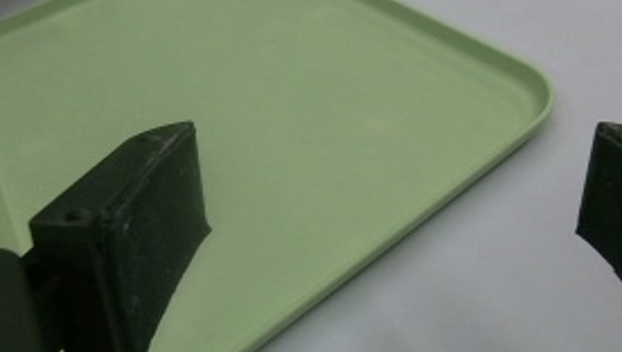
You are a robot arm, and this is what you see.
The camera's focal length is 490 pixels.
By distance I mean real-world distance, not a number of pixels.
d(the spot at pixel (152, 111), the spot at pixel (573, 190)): 24cm
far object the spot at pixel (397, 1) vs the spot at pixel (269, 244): The spot at pixel (397, 1)
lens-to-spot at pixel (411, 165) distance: 23cm
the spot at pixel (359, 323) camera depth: 19cm
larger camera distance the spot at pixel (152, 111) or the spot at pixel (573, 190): The spot at pixel (152, 111)
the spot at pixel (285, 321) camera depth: 19cm
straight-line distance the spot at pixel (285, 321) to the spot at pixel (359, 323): 3cm
